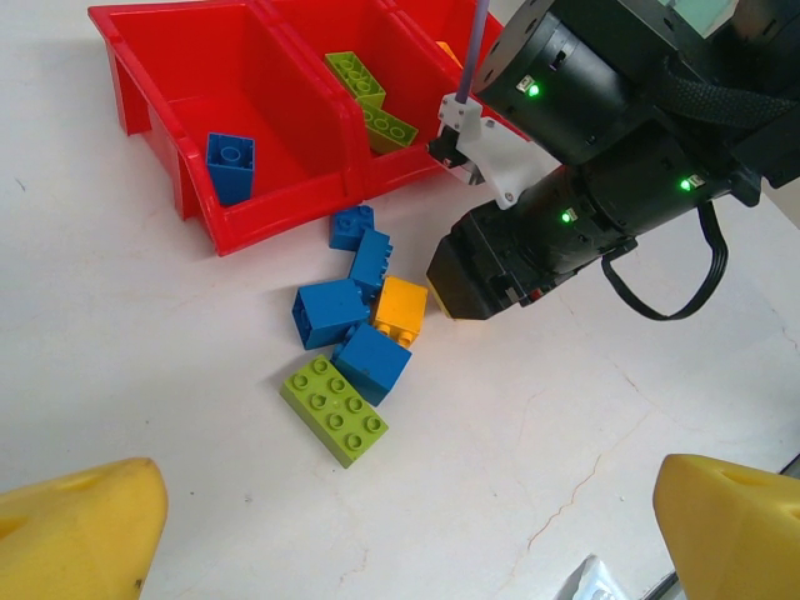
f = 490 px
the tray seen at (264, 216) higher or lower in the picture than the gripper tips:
higher
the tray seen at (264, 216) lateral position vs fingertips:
9.4 centimetres to the left
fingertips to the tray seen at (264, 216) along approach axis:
25.0 centimetres
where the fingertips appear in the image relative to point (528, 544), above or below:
above
